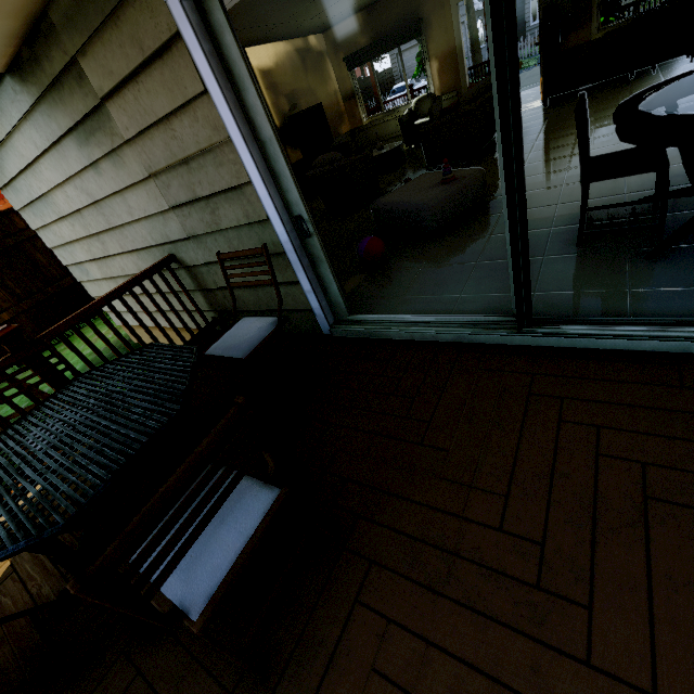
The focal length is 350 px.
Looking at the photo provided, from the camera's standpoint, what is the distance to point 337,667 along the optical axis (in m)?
1.17

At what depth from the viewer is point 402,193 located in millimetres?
3953

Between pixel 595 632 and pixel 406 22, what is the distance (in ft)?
33.5

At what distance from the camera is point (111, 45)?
81.3 inches

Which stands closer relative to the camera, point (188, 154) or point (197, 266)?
point (188, 154)

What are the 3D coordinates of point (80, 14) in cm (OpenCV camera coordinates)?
(-155, -194, 202)

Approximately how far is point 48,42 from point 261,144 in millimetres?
1639

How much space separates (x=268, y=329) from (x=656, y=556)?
199cm

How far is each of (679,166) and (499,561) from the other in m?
3.77

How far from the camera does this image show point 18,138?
3.19 m

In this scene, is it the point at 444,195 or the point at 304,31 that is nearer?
the point at 444,195

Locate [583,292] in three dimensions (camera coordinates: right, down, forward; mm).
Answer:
(1498, -346, 2193)

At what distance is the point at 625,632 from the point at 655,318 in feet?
4.75

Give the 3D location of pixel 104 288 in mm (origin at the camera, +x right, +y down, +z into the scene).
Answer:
(-3173, -760, 4543)

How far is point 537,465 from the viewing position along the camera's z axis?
1457 millimetres

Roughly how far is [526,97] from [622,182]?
6822mm

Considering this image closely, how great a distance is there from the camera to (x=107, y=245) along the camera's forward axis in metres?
3.72

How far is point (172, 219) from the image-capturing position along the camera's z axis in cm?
289

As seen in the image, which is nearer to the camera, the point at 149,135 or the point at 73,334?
the point at 149,135

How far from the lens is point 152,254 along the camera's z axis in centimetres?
341

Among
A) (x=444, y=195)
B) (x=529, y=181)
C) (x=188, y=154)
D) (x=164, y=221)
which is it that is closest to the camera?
(x=188, y=154)

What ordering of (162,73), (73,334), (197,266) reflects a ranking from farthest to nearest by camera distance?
(73,334)
(197,266)
(162,73)

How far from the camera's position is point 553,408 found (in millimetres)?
1638
